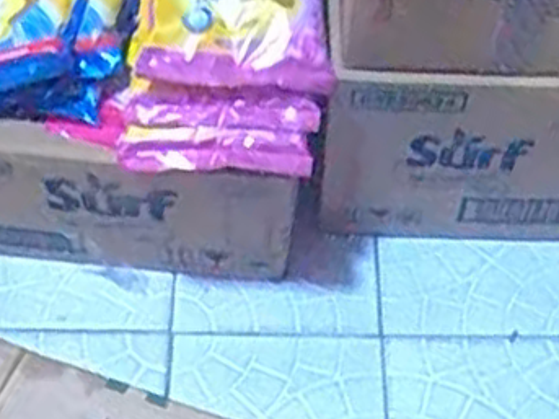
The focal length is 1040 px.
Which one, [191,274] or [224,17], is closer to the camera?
[224,17]

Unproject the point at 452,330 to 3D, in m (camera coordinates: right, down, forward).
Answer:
(0.167, 0.117, 1.004)

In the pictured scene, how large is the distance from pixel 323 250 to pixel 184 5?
1.018ft

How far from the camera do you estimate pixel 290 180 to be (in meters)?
0.884

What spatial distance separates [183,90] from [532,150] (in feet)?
1.071

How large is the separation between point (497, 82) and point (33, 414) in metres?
0.557

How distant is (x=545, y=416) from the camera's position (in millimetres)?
958

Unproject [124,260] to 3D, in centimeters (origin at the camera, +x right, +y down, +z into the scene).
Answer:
(-15.0, 4.9, 101.0)

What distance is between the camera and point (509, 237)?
104.4 centimetres

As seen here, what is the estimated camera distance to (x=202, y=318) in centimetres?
101.5

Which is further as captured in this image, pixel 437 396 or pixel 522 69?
pixel 437 396

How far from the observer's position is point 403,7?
823mm

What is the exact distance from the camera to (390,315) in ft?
3.317

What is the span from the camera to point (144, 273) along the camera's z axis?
3.346 feet

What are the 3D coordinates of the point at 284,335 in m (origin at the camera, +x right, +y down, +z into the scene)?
(0.005, 0.121, 1.005)

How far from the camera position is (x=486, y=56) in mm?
865

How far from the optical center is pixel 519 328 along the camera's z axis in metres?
1.002

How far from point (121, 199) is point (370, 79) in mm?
249

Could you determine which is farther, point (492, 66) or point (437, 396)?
point (437, 396)

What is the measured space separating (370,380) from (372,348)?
0.102 ft

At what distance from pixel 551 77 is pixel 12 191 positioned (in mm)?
487
